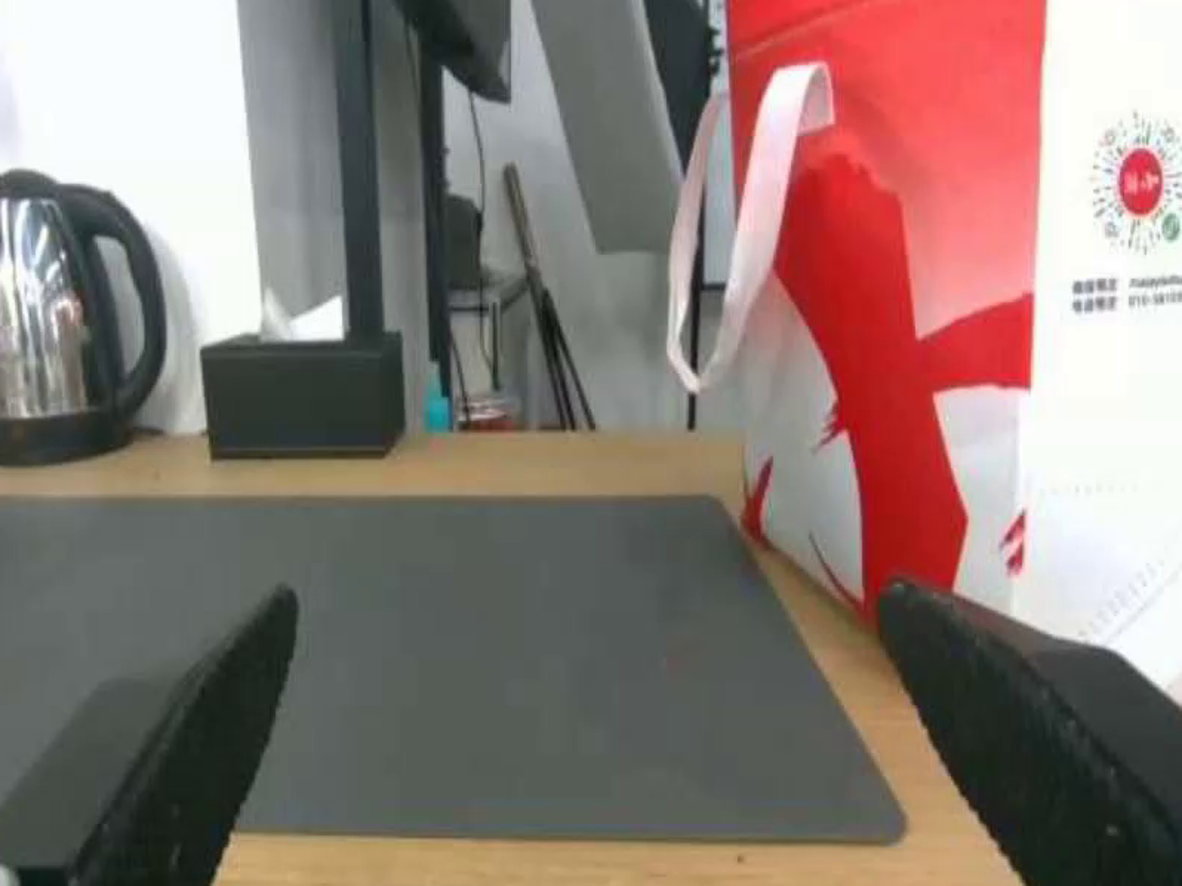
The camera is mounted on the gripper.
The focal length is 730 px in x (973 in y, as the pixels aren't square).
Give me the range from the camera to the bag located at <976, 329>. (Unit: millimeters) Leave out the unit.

318

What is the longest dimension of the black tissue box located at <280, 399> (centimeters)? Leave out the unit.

21.4

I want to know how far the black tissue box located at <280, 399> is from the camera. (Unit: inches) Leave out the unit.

31.2

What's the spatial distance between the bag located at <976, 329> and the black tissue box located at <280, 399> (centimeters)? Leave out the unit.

66.8

